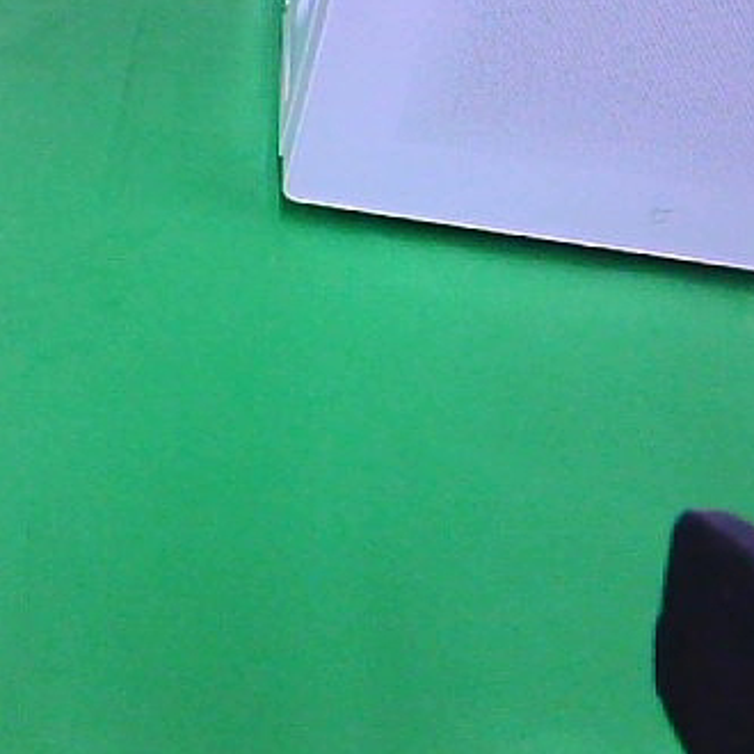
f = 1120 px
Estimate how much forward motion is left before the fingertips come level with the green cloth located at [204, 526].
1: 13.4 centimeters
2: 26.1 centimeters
2
